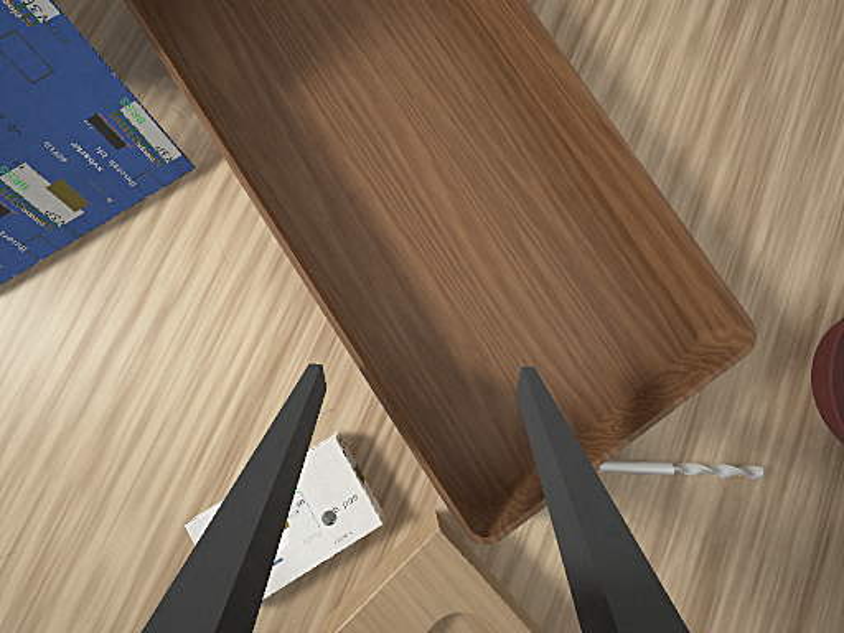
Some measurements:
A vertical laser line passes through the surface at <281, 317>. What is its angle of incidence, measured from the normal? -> around 0 degrees
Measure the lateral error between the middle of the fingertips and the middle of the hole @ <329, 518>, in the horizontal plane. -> around 7.2 cm
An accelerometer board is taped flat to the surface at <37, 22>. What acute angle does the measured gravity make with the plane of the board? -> around 47 degrees
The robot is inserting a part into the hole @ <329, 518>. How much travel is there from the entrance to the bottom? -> around 0.6 cm
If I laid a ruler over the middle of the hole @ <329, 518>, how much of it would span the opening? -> around 0.6 cm
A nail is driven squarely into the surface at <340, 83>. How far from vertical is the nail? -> around 0 degrees
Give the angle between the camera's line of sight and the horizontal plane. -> around 83 degrees
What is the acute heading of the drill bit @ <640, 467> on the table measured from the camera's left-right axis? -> around 4 degrees
